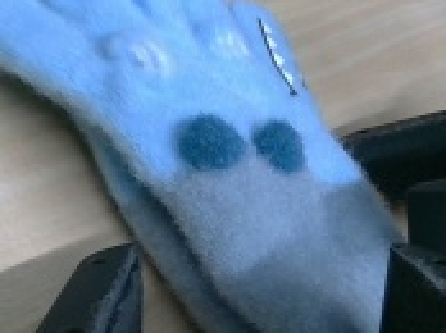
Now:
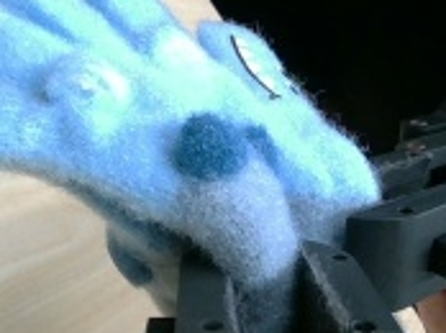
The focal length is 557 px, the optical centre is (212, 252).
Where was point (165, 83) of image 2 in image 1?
moved
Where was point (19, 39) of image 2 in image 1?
moved
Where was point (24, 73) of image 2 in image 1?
moved
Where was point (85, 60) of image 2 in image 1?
moved
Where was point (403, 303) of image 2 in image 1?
moved
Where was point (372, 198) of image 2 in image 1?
moved
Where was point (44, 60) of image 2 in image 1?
moved
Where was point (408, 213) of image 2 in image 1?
moved
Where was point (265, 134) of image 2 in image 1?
moved
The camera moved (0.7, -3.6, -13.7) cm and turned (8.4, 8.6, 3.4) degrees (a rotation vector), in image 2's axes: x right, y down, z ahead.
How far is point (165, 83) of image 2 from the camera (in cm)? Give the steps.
Same point in image 1: it moved, so can't triangulate
Depth ~ 9.3 cm
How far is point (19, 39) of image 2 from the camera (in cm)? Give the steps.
Same point in image 1: it moved, so can't triangulate
Depth ~ 8.7 cm
